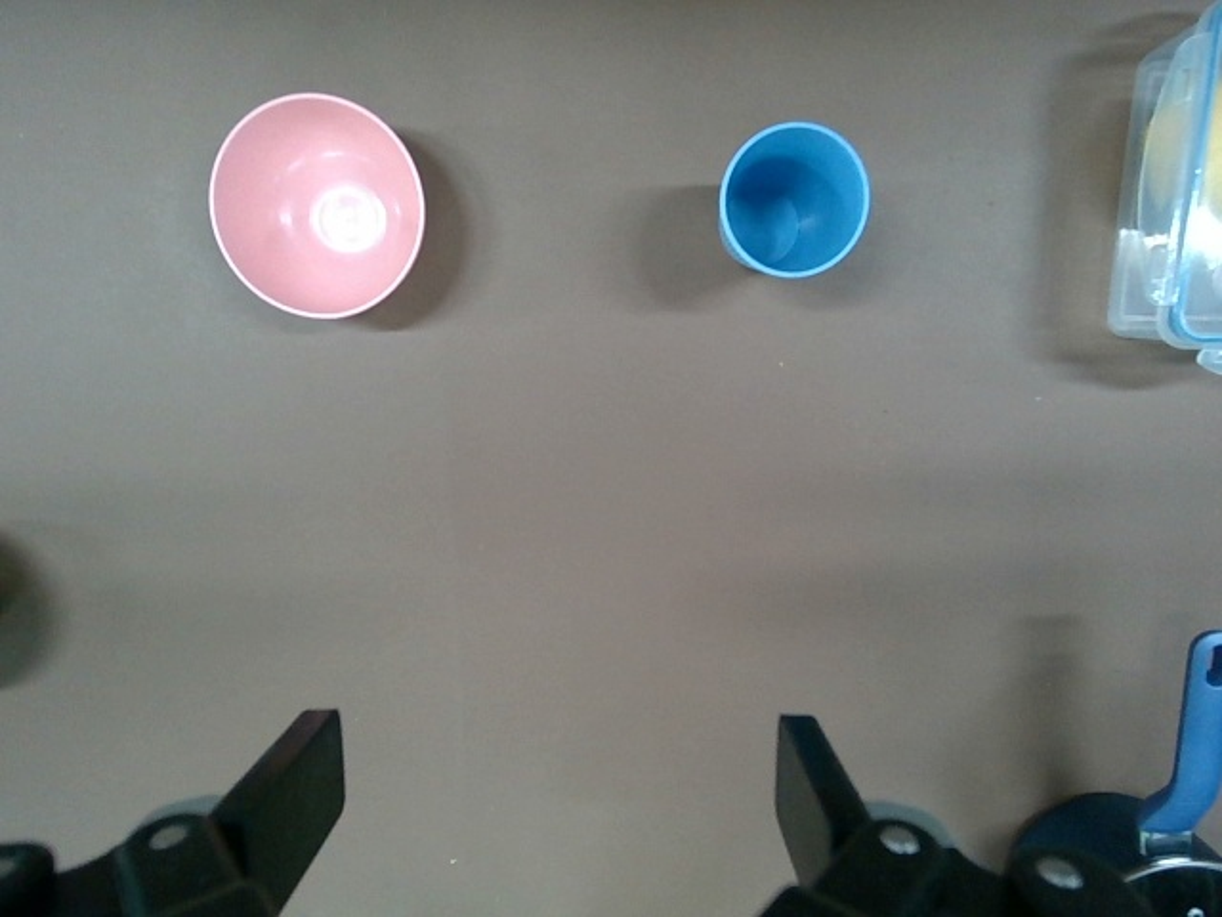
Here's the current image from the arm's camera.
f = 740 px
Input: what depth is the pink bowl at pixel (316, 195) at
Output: I'd estimate 0.500 m.
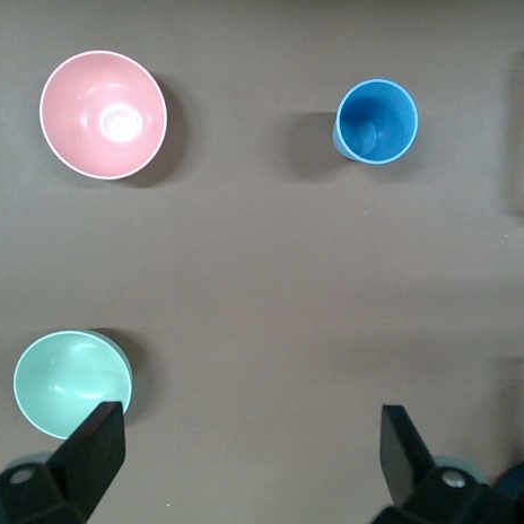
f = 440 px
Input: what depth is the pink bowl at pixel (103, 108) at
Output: I'd estimate 0.510 m.
